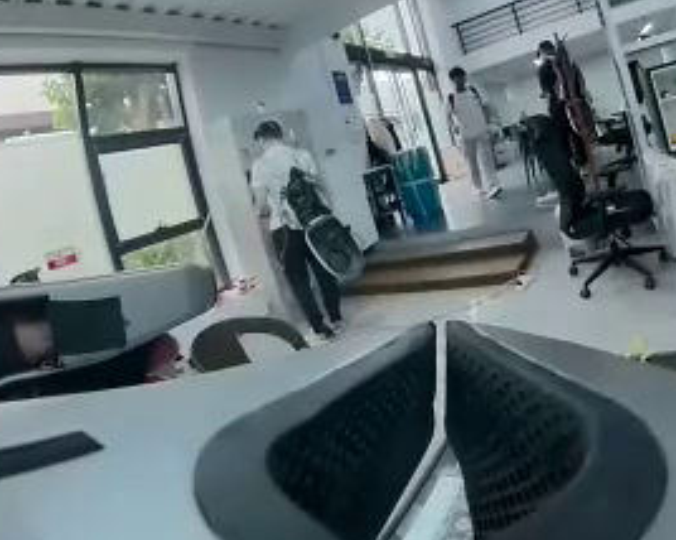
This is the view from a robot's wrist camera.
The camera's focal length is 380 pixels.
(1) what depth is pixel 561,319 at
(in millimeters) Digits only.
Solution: 1910
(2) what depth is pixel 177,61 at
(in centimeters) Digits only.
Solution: 314.1
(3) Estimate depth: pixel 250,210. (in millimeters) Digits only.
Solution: 3109
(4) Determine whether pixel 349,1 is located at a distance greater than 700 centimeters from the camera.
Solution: nope
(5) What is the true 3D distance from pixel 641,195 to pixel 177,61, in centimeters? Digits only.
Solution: 387.2
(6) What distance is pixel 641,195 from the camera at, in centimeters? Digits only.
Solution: 174.9
